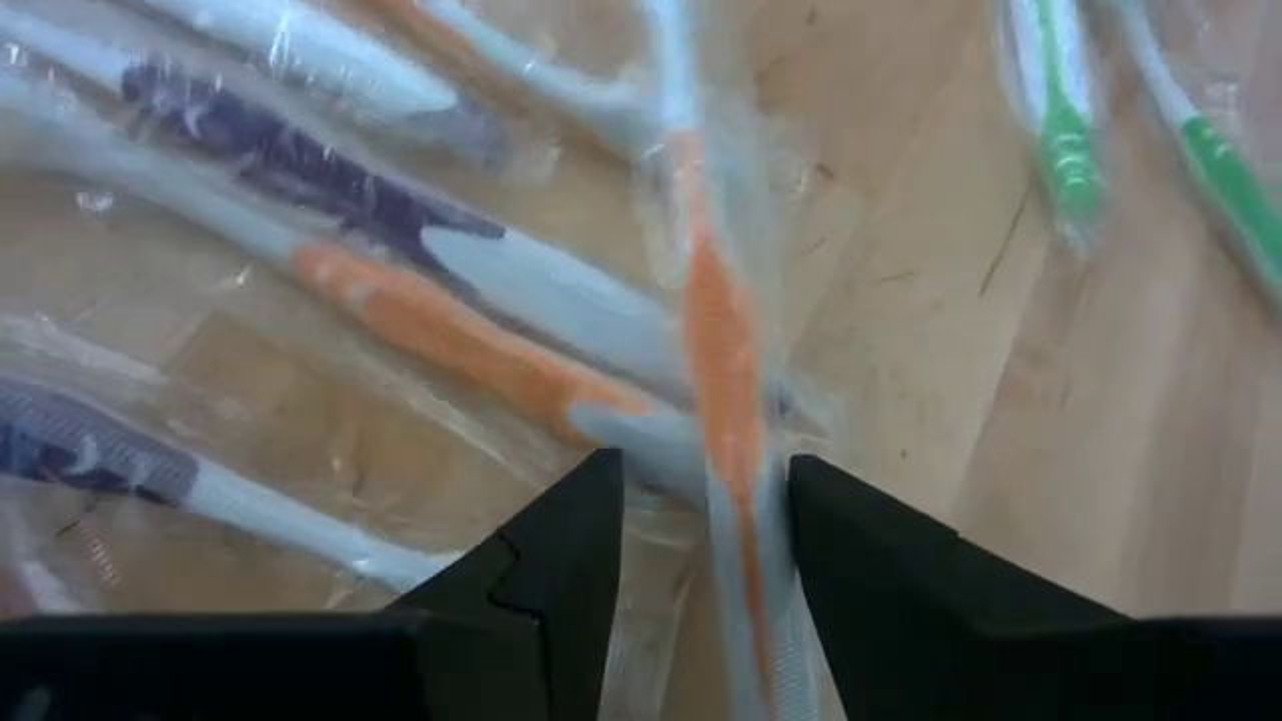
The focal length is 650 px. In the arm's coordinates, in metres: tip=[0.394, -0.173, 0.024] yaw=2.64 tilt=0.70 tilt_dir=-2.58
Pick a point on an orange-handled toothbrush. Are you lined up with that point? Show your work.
Orange-handled toothbrush: at (724, 371)
Spot straight below the gripper: (706, 479)
Gap right in the image ≈ 0.002 m
Gap up in the image ≈ 0.018 m
Image right, in the arm's axes = (cos(yaw), sin(yaw)) = (cos(2.64), sin(2.64)) = (-0.877, 0.481)
Image up, in the arm's axes = (-sin(yaw), cos(yaw)) = (-0.481, -0.877)
Move = gap right × image right + gap up × image up = 0.002 × (-0.877, 0.481) + 0.018 × (-0.481, -0.877) = (-0.010, -0.015) m
Target = tip + move = (0.394, -0.173) + (-0.010, -0.015) = (0.384, -0.188) m
Length of the move = √((-0.010)² + (-0.015)²) = 0.018 m
Lined up (within 0.02 m)? 0.018 < 0.02, so yes
